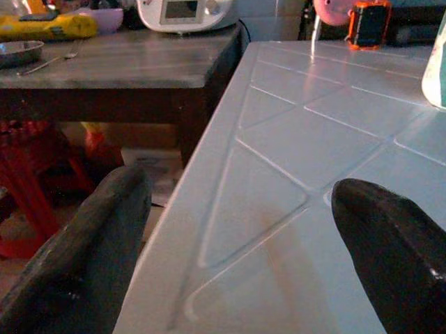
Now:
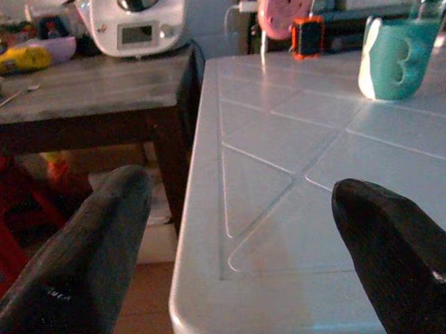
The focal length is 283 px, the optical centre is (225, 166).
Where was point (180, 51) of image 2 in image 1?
[225, 31]
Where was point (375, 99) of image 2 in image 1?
[441, 107]
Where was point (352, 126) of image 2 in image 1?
[403, 138]
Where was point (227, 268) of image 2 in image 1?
[182, 313]
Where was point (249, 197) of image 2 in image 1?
[246, 213]
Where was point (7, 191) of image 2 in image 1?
[44, 153]
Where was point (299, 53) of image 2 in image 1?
[355, 43]
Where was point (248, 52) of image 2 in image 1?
[298, 38]
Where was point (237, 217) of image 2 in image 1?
[221, 239]
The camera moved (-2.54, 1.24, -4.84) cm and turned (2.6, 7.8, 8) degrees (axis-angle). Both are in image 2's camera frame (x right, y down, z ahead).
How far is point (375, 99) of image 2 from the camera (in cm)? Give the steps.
Match in image 1: (441, 107)
Lens distortion: small
Corrected for the turn = (441, 107) rotated by (-2.6, -7.8, -8) degrees = (376, 101)
Disparity in y = 101 − 99 = 2 px, too small to triangulate
Depth by eye ≈ 37.6 cm
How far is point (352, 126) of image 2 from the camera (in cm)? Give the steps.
Match in image 1: (403, 138)
Lens distortion: small
Corrected for the turn = (403, 138) rotated by (-2.6, -7.8, -8) degrees = (348, 132)
Disparity in y = 132 − 126 = 6 px, too small to triangulate
Depth by eye ≈ 31.5 cm
